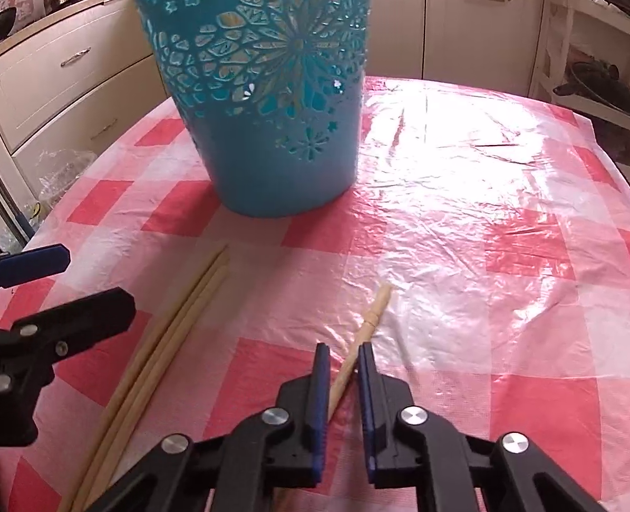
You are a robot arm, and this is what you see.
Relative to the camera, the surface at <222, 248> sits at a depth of 18 centimeters.
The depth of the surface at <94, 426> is 11 centimeters.
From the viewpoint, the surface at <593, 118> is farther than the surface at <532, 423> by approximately 51 centimeters.
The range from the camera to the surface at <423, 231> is 17 centimeters.
